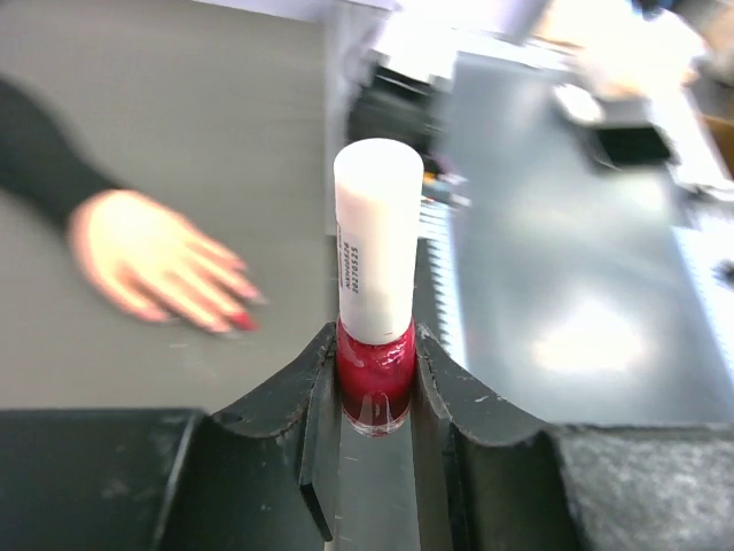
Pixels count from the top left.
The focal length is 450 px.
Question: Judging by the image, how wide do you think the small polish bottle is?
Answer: approx. 1.6 cm

